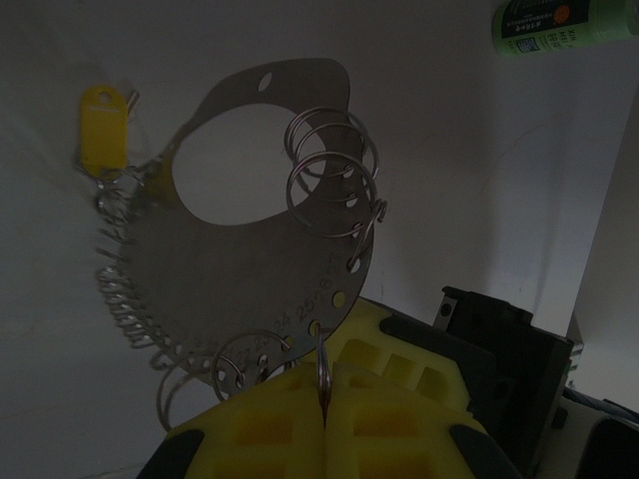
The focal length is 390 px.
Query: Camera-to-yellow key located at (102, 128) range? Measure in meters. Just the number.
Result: 0.206
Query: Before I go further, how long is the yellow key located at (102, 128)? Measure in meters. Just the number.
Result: 0.043
